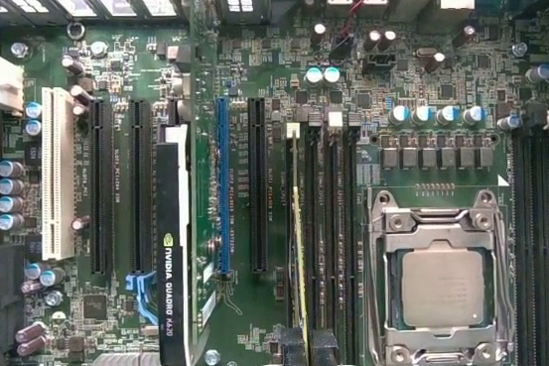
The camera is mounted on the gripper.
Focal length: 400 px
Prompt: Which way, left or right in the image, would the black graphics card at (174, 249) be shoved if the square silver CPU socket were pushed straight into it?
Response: left

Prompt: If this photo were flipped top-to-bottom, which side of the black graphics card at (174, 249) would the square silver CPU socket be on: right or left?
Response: right

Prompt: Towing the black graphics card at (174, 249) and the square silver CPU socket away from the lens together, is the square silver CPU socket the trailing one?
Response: no

